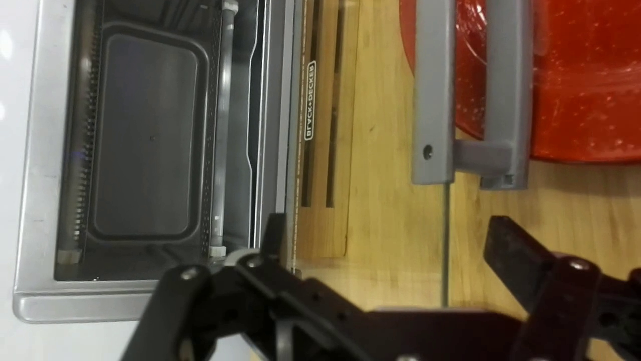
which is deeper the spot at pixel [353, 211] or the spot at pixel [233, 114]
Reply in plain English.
Probably the spot at pixel [233, 114].
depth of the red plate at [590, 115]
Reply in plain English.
Depth: 16.3 cm.
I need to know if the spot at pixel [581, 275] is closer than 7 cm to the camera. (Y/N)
N
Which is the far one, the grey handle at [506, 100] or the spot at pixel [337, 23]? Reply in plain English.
The spot at pixel [337, 23], by depth.
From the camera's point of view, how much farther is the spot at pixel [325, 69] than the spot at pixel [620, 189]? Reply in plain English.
Estimated 16.7 cm.
